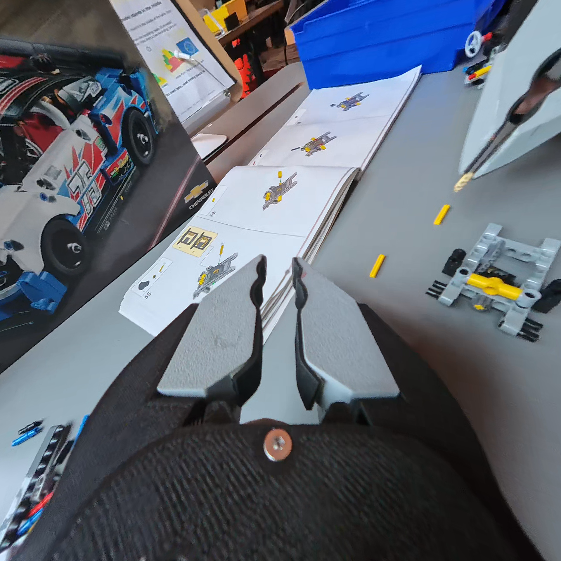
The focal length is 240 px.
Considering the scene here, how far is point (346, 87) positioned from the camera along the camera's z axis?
1.427 feet

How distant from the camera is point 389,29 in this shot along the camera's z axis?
0.36 metres

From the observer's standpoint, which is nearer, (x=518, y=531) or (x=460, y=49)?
(x=518, y=531)

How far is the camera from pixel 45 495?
17.1 centimetres

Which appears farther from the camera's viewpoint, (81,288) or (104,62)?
(81,288)

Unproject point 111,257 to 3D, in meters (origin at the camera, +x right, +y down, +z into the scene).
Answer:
(-0.217, -0.029, 0.303)

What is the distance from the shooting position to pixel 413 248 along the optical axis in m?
0.20

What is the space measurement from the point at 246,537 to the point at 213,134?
634 millimetres

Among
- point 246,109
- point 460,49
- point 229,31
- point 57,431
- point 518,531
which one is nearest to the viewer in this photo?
point 518,531

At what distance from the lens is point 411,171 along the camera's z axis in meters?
0.26

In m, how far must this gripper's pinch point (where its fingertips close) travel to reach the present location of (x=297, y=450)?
0.12

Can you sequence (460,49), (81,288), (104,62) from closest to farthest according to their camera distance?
(104,62), (81,288), (460,49)

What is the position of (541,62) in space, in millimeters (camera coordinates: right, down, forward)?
(138, -115, 124)

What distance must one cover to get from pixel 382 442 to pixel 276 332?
0.480ft

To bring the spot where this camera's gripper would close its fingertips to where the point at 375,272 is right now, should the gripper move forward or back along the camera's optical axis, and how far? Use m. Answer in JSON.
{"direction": "forward", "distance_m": 0.042}

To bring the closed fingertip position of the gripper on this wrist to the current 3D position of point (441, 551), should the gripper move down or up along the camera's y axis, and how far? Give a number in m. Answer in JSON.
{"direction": "down", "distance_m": 0.058}

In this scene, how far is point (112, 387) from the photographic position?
0.213 ft

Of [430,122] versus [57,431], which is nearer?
[57,431]

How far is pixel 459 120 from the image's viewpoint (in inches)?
11.05

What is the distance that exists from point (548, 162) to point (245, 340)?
30.4 centimetres

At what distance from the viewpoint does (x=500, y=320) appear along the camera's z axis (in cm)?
14.1

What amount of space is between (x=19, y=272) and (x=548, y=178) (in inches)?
20.12

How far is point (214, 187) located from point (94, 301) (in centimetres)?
22.4

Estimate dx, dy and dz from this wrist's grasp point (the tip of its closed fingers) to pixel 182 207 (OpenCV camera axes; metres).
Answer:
(-0.140, -0.090, 0.185)

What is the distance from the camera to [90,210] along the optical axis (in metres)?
0.27

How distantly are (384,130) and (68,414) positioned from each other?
466mm

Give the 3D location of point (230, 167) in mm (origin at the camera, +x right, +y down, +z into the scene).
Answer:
(-86, -195, 405)
